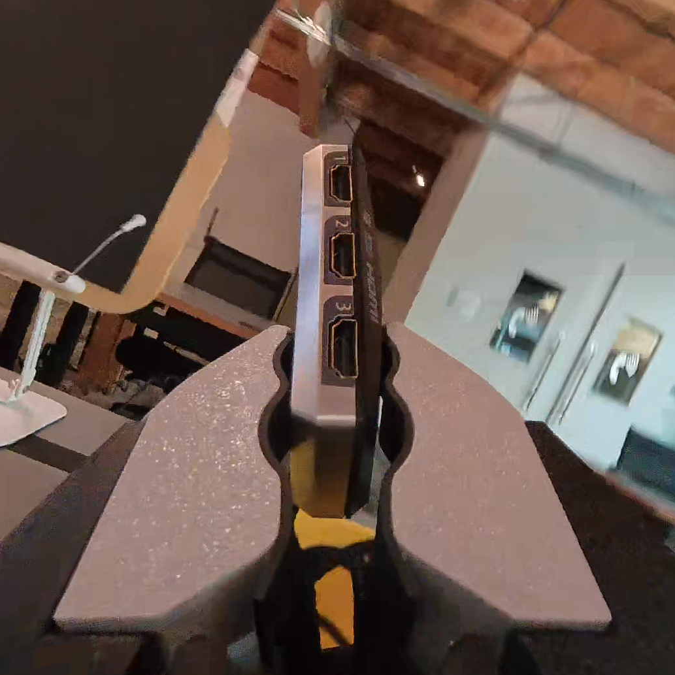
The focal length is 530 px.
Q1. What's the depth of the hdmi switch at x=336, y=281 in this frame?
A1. 121 millimeters.

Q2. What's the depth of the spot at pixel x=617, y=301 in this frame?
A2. 4937 millimeters.

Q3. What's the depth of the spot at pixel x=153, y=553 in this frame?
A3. 69 millimeters.

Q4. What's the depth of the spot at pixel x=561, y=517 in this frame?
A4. 75 millimeters.

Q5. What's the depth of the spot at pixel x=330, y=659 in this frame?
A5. 269 millimeters.

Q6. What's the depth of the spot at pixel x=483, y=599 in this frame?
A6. 64 millimeters.

